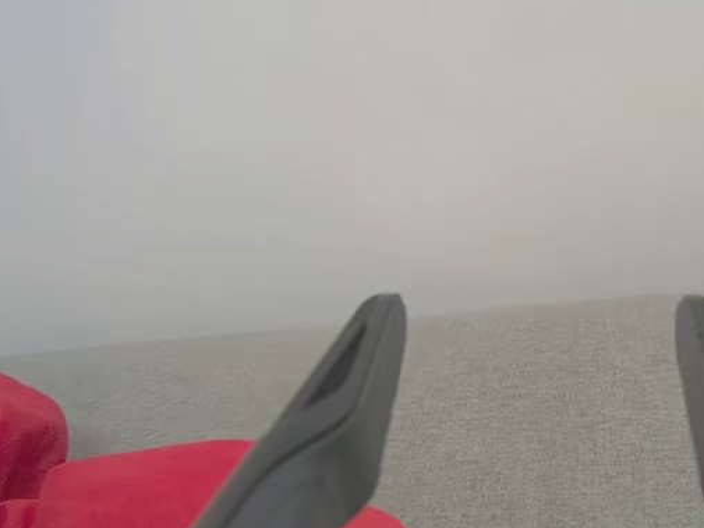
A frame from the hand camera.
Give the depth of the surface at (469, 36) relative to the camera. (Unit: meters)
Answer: 0.526
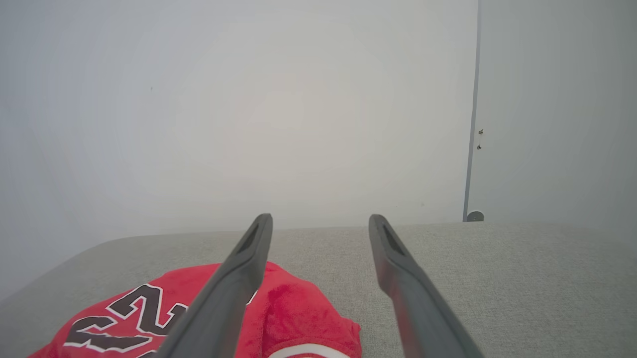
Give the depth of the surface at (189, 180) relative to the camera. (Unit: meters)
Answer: 0.686
